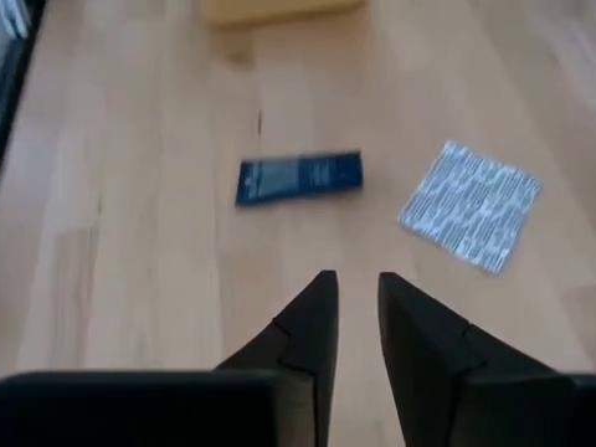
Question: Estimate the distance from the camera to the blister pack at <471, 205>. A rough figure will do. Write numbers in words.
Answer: Thirty centimetres

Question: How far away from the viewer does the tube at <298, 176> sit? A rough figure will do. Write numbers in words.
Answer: Thirty-one centimetres

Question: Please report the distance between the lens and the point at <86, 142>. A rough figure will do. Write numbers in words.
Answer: Thirty-eight centimetres

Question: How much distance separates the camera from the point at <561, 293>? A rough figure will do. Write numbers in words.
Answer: Twenty-seven centimetres

